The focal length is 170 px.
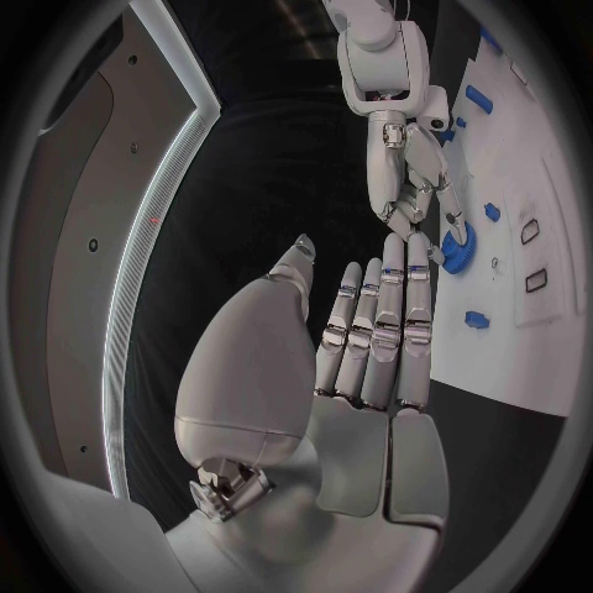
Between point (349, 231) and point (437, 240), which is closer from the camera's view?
point (437, 240)

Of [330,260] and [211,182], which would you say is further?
[211,182]

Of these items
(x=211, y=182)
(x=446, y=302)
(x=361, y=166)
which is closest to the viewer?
(x=446, y=302)

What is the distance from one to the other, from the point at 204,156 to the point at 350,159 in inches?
44.73

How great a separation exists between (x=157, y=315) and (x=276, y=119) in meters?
1.253

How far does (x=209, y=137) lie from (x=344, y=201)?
52.99 inches

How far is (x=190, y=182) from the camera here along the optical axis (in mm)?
1021

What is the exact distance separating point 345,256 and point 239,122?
118.4cm

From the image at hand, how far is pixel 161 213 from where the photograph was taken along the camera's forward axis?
106.5 cm

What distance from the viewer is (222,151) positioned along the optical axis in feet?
3.093

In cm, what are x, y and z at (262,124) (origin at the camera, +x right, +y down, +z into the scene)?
(-23.8, -90.4, 85.1)

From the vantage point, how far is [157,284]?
0.929 metres

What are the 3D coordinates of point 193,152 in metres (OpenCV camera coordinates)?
(-0.952, -1.055, 1.120)

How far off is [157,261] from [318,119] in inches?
51.71

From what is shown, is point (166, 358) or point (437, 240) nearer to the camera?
point (437, 240)

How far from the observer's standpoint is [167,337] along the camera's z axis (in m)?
0.795

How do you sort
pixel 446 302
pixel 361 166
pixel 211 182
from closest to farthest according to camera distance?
1. pixel 446 302
2. pixel 361 166
3. pixel 211 182

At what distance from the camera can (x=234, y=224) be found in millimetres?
759

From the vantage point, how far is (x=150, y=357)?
0.829m

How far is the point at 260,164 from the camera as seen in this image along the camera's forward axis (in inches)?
30.52

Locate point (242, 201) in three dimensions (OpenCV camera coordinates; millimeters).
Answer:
(-283, -388, 765)

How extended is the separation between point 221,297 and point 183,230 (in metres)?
0.587

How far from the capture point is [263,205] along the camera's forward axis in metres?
0.718
